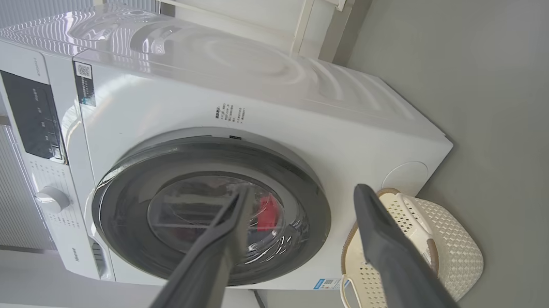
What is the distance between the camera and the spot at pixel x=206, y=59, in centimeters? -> 48.9 centimeters
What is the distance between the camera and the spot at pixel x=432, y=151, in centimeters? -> 45.1 centimeters
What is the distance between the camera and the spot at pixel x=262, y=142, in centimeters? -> 42.0 centimeters
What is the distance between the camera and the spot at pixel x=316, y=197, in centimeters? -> 44.2 centimeters
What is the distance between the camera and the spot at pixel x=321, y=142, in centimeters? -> 44.2 centimeters
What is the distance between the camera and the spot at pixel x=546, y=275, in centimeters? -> 32.3 centimeters
